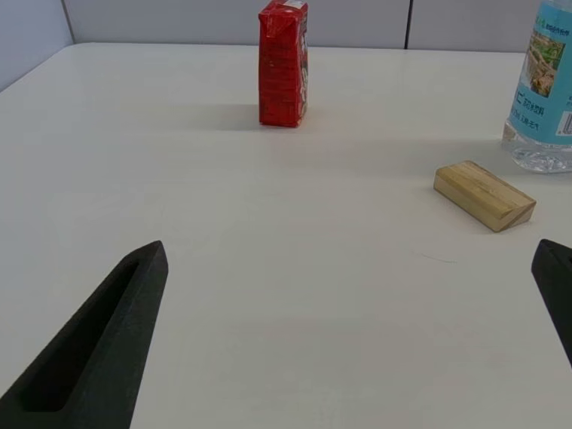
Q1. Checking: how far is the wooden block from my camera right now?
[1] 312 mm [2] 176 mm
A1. 1

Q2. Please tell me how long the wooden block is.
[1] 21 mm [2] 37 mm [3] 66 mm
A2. 3

